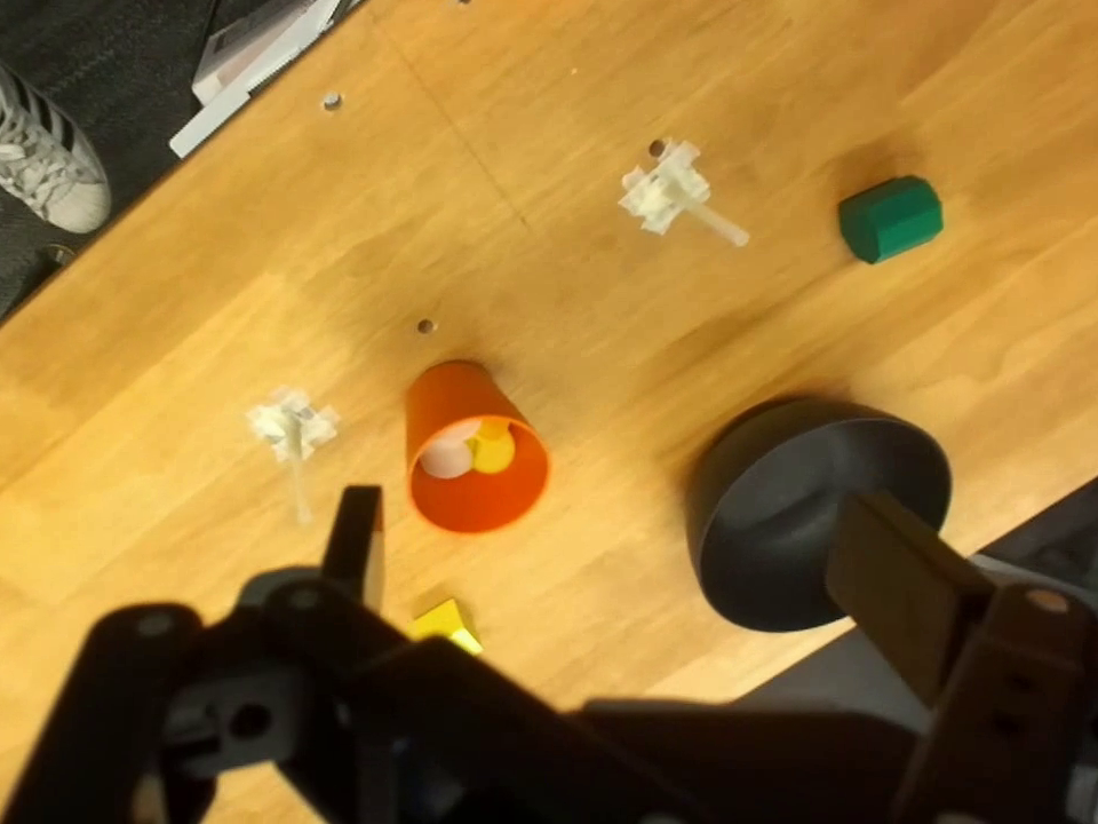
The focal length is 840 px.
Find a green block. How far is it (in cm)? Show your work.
Location: (893, 218)
Endpoints: (877, 185), (904, 251)
Span in the image = sqrt((904 - 877)**2 + (251 - 185)**2) = 71 px
Actual span ~ 3.9 cm
Distance = focal length * actual span / span in the image = 840 * 3.9 / 71 = 46.1 cm
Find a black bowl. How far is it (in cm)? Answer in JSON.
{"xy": [764, 538], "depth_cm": 60.1}
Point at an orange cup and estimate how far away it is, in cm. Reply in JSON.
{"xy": [450, 394], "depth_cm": 45.6}
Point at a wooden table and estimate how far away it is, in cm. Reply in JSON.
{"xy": [56, 481], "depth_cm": 49.7}
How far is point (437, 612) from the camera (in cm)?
59.7
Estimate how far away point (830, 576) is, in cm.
16.3
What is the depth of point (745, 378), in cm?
54.1
